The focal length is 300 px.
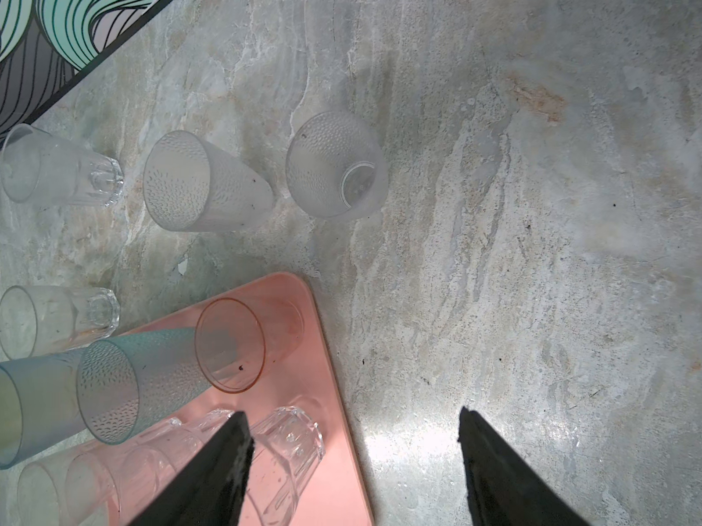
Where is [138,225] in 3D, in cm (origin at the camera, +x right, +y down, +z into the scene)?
(-28.3, -4.7, 39.2)

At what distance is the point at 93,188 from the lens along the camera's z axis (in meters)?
0.373

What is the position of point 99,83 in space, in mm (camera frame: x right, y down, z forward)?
(-362, -241, 419)

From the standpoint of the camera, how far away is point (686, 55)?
214 millimetres

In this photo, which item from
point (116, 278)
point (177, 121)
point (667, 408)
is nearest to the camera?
point (667, 408)

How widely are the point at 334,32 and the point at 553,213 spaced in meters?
0.266

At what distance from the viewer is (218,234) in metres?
0.349

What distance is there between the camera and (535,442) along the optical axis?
9.50 inches

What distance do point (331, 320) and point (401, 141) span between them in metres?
0.176

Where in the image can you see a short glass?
(234,351)

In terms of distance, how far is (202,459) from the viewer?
0.074m

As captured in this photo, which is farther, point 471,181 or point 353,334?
point 353,334

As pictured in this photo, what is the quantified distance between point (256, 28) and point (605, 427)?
486 mm

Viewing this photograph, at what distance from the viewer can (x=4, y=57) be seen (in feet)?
1.401

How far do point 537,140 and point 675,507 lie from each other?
27.0cm

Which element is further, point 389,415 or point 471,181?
point 389,415

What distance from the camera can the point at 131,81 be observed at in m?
0.398

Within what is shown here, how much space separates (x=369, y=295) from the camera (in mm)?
287

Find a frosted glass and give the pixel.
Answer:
[202, 182]
